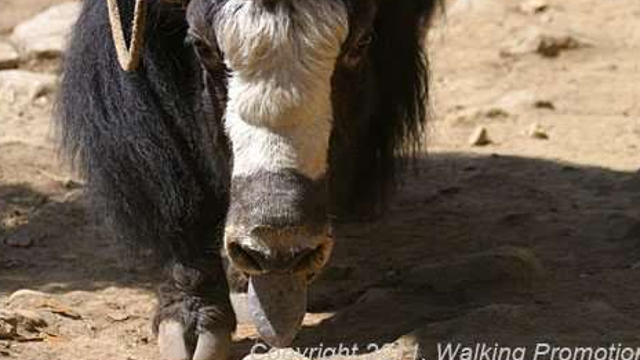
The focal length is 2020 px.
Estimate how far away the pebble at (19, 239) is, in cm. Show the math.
Endpoints: (4, 240), (34, 240)
Physical size ≈ 14.5 cm
Apparent size = 34 - 4 = 30 px
Distance from the camera = focal length * physical size / apparent size = 2020 * 14.5 / 30 = 976.3 cm
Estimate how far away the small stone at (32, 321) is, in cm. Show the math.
Endpoints: (16, 320), (46, 320)
Physical size ≈ 11.1 cm
Apparent size = 46 - 16 = 30 px
Distance from the camera = focal length * physical size / apparent size = 2020 * 11.1 / 30 = 747.4 cm
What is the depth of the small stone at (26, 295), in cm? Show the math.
Endpoints: (7, 299), (45, 294)
Physical size ≈ 15.7 cm
Apparent size = sqrt((45 - 7)^2 + (299 - 294)^2) = 38 px
Distance from the camera = focal length * physical size / apparent size = 2020 * 15.7 / 38 = 834.6 cm
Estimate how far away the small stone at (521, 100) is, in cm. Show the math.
Endpoints: (495, 106), (552, 101)
Physical size ≈ 36.5 cm
Apparent size = sqrt((552 - 495)^2 + (106 - 101)^2) = 57 px
Distance from the camera = focal length * physical size / apparent size = 2020 * 36.5 / 57 = 1293.5 cm
